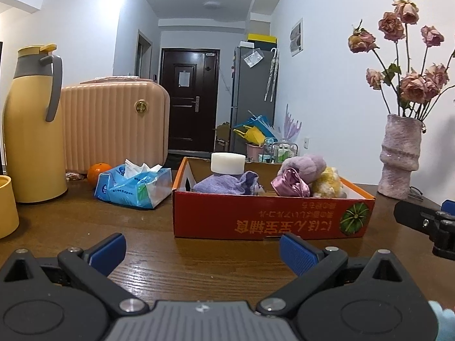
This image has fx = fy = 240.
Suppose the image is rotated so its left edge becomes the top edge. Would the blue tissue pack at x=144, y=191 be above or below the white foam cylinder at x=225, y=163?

above

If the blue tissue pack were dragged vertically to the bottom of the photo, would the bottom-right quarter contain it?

no

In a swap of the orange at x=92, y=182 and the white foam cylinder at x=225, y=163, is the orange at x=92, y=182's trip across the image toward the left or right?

right

